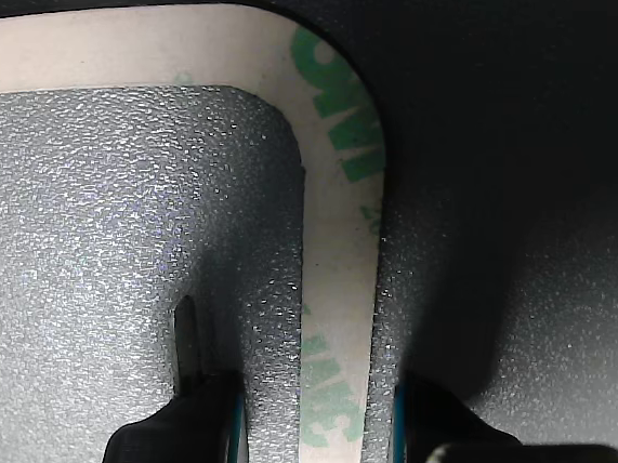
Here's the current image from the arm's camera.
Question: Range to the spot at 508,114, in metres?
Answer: 0.098 m, roughly.

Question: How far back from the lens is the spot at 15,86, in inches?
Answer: It's about 3.8 in away.

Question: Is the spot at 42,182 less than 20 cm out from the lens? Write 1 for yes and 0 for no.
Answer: 1

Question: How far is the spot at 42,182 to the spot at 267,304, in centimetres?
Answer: It comes to 3.9 cm.

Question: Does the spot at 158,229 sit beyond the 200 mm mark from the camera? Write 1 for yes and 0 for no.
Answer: 0

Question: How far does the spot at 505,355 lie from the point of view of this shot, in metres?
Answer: 0.117 m.

